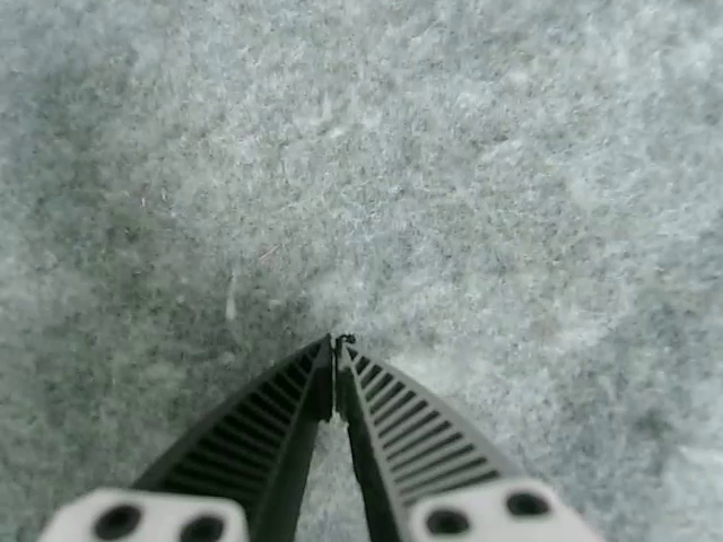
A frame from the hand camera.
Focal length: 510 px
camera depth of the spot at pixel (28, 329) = 14.1 cm
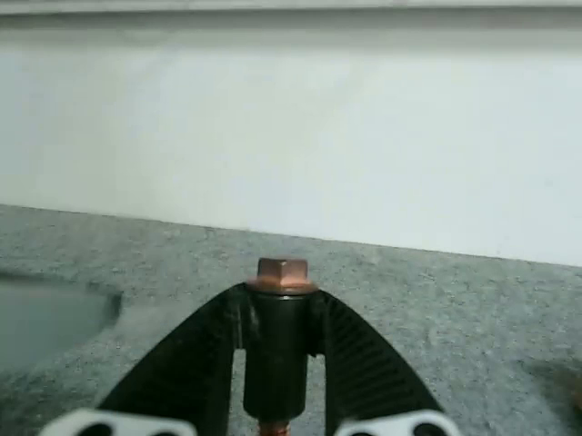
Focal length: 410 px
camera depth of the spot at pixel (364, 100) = 40.6 cm
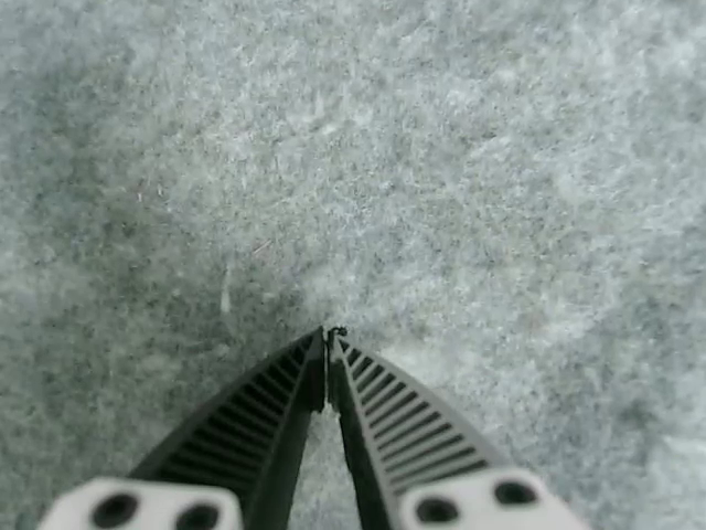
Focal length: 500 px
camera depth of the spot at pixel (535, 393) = 12.5 cm
